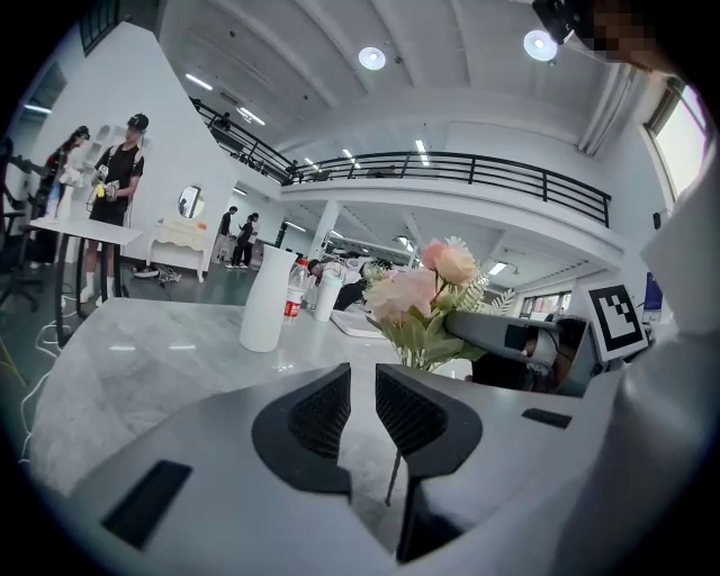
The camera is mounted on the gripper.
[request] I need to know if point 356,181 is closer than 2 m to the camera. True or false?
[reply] False
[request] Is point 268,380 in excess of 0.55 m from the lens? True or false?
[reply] False
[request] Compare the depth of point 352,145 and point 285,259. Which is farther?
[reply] point 352,145
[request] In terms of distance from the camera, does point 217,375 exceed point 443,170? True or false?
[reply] False
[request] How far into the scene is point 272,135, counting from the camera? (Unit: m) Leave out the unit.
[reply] 5.64
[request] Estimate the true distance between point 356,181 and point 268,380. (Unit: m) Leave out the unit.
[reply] 3.79
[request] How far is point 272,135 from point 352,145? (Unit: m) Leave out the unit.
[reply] 3.70
